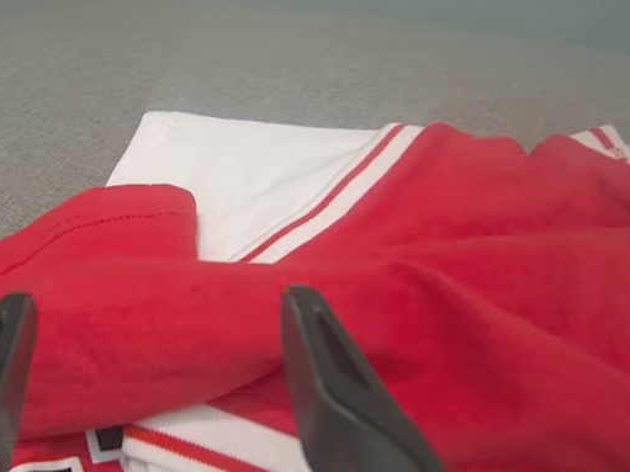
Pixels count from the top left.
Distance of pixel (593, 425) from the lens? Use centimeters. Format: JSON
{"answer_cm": 12.5}
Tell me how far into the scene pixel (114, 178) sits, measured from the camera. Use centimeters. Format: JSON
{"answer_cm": 26.2}
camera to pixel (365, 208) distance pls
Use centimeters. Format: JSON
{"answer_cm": 23.7}
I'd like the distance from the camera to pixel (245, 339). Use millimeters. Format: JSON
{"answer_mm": 147}
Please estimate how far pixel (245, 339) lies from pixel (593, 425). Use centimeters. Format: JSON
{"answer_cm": 7.0}
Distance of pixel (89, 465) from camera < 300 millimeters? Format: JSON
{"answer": true}
